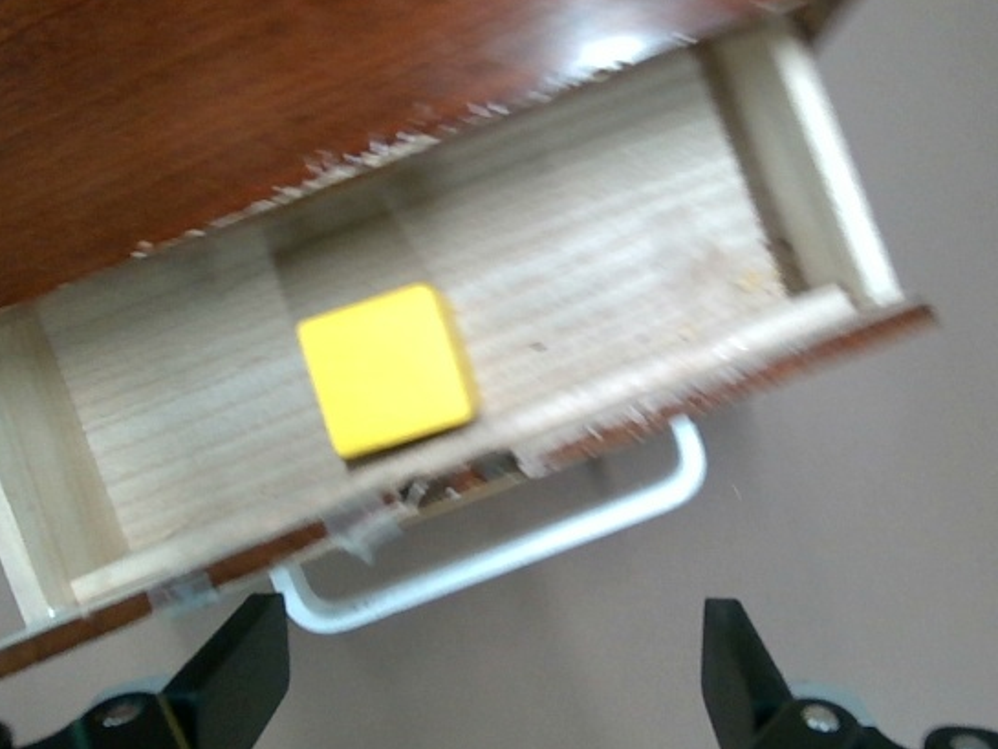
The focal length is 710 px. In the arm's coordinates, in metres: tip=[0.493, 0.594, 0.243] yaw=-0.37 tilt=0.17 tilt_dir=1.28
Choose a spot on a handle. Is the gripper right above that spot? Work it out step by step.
Handle: at (524, 548)
Where the gripper would land: (520, 536)
Offset right in the image ≈ 0.001 m
Offset up in the image ≈ -0.004 m
Image right, in the arm's axes = (cos(yaw), sin(yaw)) = (cos(-0.37), sin(-0.37)) = (0.932, -0.362)
Image up, in the arm's axes = (-sin(yaw), cos(yaw)) = (0.362, 0.932)
Move = offset right · image right + offset up · image up = 0.001 · (0.932, -0.362) + (-0.004) · (0.362, 0.932) = (-0.001, -0.004) m
Goal = tip + move = (0.493, 0.594) + (-0.001, -0.004) = (0.492, 0.590) m
Distance to move = √((-0.001)² + (-0.004)²) = 0.004 m
Lined up (within 0.02 m)? 0.004 < 0.02, so yes
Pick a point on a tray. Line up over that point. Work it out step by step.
Tray: at (601, 264)
Where the gripper would land: (520, 536)
Offset right in the image ≈ 0.033 m
Offset up in the image ≈ 0.104 m
Image right, in the arm's axes = (cos(yaw), sin(yaw)) = (cos(-0.37), sin(-0.37)) = (0.932, -0.362)
Image up, in the arm's axes = (-sin(yaw), cos(yaw)) = (0.362, 0.932)
Move = offset right · image right + offset up · image up = 0.033 · (0.932, -0.362) + 0.104 · (0.362, 0.932) = (0.068, 0.085) m
Goal = tip + move = (0.493, 0.594) + (0.068, 0.085) = (0.561, 0.679) m
Distance to move = √(0.068² + 0.085²) = 0.109 m
Lined up before moving (within 0.02 m)? 0.109 ≥ 0.02, so no
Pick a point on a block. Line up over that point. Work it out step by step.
Block: at (383, 369)
Where the gripper would land: (520, 536)
Offset right in the image ≈ -0.044 m
Offset up in the image ≈ 0.061 m
Image right, in the arm's axes = (cos(yaw), sin(yaw)) = (cos(-0.37), sin(-0.37)) = (0.932, -0.362)
Image up, in the arm's axes = (-sin(yaw), cos(yaw)) = (0.362, 0.932)
Move = offset right · image right + offset up · image up = -0.044 · (0.932, -0.362) + 0.061 · (0.362, 0.932) = (-0.019, 0.073) m
Goal = tip + move = (0.493, 0.594) + (-0.019, 0.073) = (0.474, 0.667) m
Distance to move = √((-0.019)² + 0.073²) = 0.075 m
Lined up before moving (within 0.02 m)? 0.075 ≥ 0.02, so no
